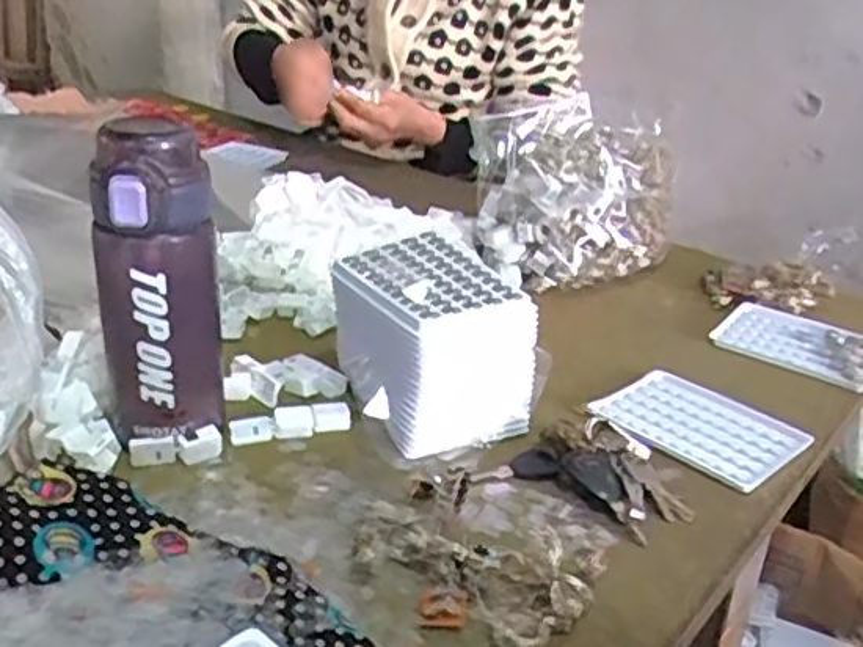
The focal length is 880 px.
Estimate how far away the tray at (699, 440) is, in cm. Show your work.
Opposite edges: (587, 405), (813, 441)
Physical span ≈ 16.3 cm
Apparent span = √((813 - 587)² + (441 - 405)²) = 229 px
Distance = focal length × physical span / apparent span = 880 × 16.3 / 229 = 62.6 cm
